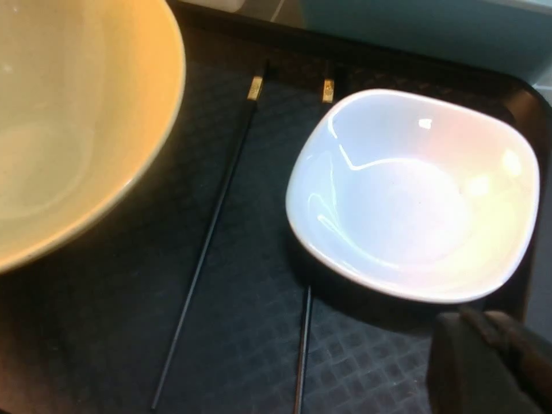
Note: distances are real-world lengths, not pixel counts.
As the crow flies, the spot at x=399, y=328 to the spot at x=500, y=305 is 54 millimetres.
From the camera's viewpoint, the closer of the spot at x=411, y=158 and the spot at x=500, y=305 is the spot at x=500, y=305.
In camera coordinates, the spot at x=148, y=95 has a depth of 261 millimetres.
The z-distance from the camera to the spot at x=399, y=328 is 282 millimetres.
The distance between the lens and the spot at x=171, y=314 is 294 millimetres.
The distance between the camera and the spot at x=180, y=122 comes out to 362 millimetres.
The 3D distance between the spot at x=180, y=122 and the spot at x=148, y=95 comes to 101 millimetres.
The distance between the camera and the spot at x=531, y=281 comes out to 263 millimetres.
